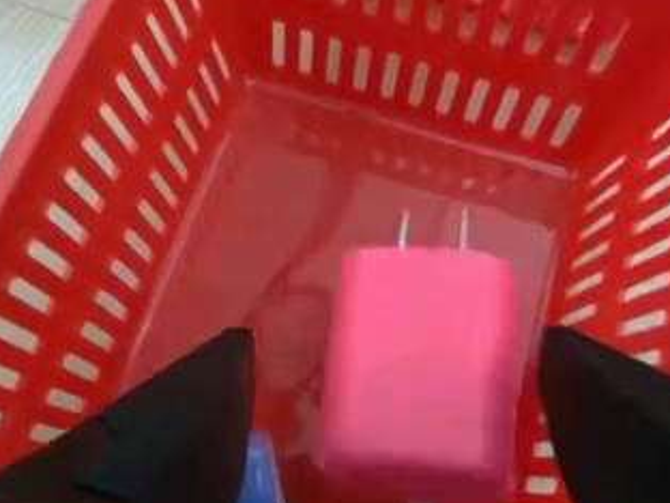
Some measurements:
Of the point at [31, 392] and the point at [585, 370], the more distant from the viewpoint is the point at [31, 392].
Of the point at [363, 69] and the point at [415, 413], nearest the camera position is the point at [415, 413].
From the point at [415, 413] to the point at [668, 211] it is 2.2 inches.
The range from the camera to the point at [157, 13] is 5.2 inches.
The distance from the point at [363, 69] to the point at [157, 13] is 2.0 inches.
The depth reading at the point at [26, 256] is 4.6 inches.
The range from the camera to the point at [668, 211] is 4.8 inches.
